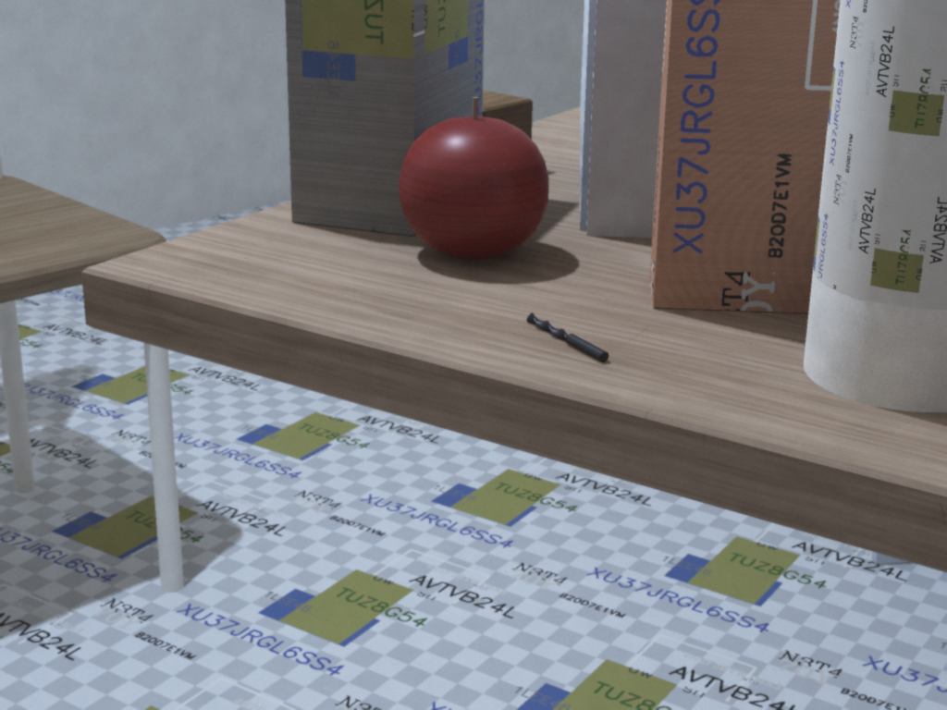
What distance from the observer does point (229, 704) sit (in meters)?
1.635

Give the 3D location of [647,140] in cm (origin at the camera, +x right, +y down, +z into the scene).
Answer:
(8.6, -10.6, 72.8)

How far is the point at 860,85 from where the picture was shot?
1.698 ft

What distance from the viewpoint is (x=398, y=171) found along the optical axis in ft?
2.398

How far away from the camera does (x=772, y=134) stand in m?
0.613

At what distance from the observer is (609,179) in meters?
0.736

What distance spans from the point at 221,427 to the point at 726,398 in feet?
6.089

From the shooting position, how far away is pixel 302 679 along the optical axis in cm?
168.5

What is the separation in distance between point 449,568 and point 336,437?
1.466ft

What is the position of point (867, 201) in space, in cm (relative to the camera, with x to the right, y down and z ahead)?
(14.0, -5.5, 52.5)

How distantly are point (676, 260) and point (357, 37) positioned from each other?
19.9 centimetres

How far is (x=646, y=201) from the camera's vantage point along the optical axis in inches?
29.10

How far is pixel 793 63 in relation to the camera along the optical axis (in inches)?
23.68

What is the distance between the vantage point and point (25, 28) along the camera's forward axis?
301.1 cm

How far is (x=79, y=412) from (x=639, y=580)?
997 mm

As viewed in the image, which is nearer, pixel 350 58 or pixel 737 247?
pixel 737 247

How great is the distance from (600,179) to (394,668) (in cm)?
108.1

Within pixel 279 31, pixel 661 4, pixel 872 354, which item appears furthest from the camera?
pixel 279 31

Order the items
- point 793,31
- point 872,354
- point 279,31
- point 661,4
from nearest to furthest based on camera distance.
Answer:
point 872,354 < point 793,31 < point 661,4 < point 279,31

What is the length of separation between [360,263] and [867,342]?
0.845 ft

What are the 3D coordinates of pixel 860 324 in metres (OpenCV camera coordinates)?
(0.142, -0.011, 0.540)

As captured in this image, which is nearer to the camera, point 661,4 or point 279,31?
point 661,4
